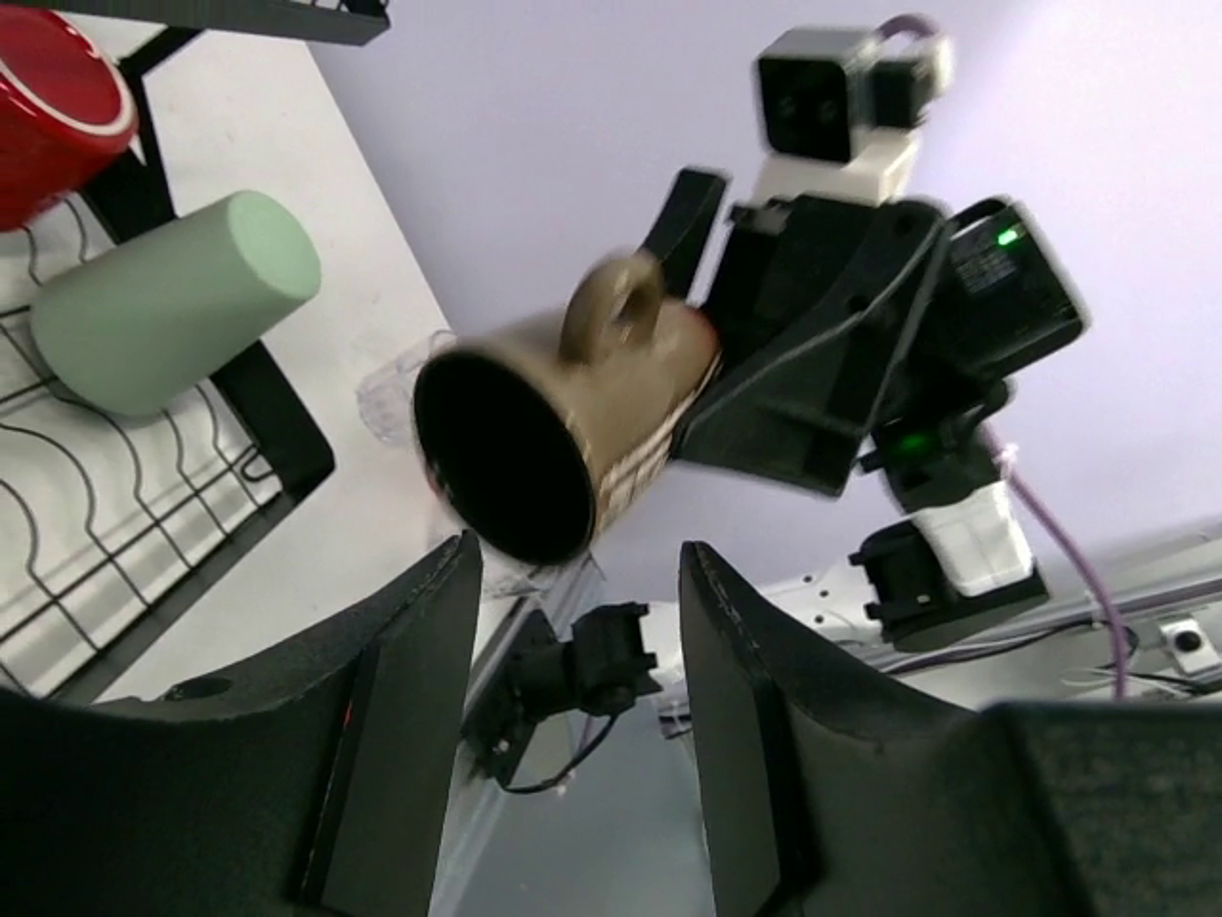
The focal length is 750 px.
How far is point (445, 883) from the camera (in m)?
0.542
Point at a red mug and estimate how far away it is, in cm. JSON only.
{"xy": [65, 100], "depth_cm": 34.5}
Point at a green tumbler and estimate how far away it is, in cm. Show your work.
Pixel: (146, 319)
Opposite edges: (53, 371), (309, 242)
Apparent size = √((309 - 53)² + (371 - 242)²) = 287 px
Physical size ≈ 14.7 cm
Depth = focal length · physical size / apparent size = 750 · 14.7 / 287 = 38.4 cm
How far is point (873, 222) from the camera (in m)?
0.247
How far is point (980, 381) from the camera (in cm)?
34.5
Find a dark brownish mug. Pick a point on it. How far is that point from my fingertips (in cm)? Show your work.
Where the fingertips would meet: at (578, 552), depth ≈ 14.9 cm
Dark brownish mug: at (558, 390), depth ≈ 17.8 cm
Forward = object depth - fingertip depth = 17.8 - 14.9 = 2.9 cm
Right of the fingertips ≈ -0.6 cm
Down from the fingertips ≈ -3.5 cm
Total distance = √(forward² + right² + down²) = √(2.9² + (-0.6)² + (-3.5)²) = 4.6 cm
